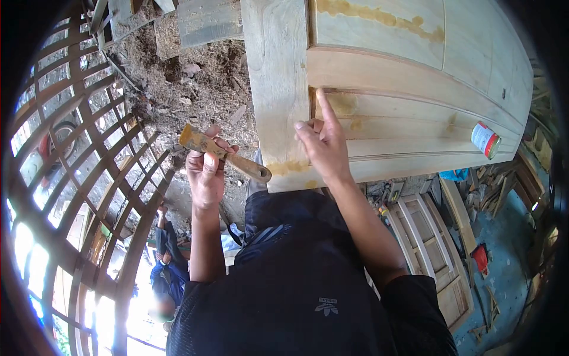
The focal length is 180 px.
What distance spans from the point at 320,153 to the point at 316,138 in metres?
0.026

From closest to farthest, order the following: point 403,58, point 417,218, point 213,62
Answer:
point 403,58 → point 213,62 → point 417,218

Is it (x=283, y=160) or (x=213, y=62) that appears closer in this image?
(x=283, y=160)

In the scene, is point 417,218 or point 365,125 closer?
point 365,125

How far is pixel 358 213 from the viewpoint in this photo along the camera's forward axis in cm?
30.3

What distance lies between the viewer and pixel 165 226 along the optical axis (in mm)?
1526

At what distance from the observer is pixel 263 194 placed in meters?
0.469

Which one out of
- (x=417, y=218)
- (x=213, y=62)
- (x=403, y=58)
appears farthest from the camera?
(x=417, y=218)

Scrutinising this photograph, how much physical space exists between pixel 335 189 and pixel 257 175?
0.441 ft

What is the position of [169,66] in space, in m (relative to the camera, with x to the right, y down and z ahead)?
(-0.526, -0.522, 0.555)

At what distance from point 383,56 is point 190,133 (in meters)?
0.381

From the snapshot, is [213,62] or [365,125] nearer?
[365,125]

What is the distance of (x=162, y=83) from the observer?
618 mm

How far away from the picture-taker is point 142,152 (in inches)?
31.34

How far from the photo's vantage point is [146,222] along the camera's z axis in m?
0.871

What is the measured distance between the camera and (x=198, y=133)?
0.243 meters

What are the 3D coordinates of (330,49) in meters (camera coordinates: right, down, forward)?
(0.077, -0.239, 0.254)

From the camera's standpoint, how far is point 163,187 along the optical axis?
1026mm

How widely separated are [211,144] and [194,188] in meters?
0.087

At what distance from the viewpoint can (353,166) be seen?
441 millimetres

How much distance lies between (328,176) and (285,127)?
0.140m

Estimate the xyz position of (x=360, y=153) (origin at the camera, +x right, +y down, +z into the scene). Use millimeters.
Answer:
(179, -74, 418)

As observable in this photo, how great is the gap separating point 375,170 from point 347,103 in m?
0.214
